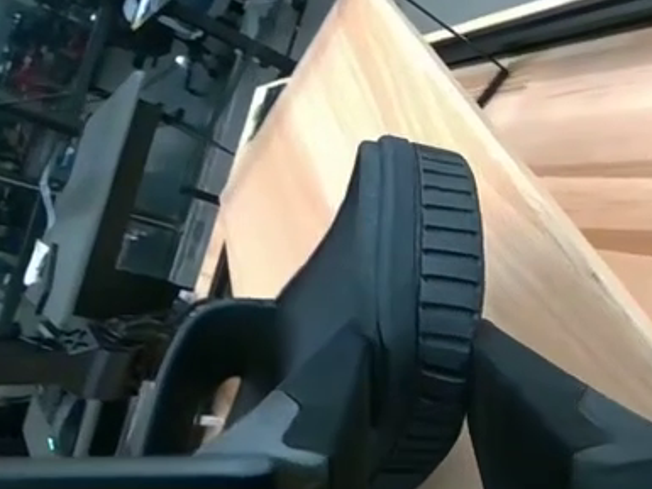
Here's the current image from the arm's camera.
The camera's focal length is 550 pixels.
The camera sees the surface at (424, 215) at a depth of 4.0 in.
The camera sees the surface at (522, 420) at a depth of 2.8 in.
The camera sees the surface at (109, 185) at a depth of 37.8 in.
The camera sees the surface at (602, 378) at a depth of 5.7 in.
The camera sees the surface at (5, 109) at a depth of 52.8 in.
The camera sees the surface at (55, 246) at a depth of 47.0 in.
